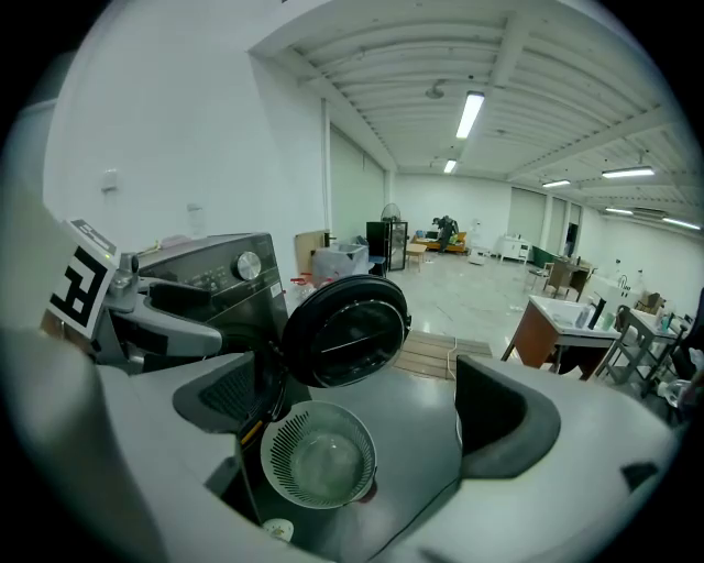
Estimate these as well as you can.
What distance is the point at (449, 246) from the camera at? 4.969 m
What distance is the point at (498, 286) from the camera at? 2.690 m
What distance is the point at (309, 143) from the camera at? 1.503 m
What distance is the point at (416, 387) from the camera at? 0.793 m
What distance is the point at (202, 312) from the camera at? 0.257 m
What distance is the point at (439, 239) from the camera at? 4.977 m
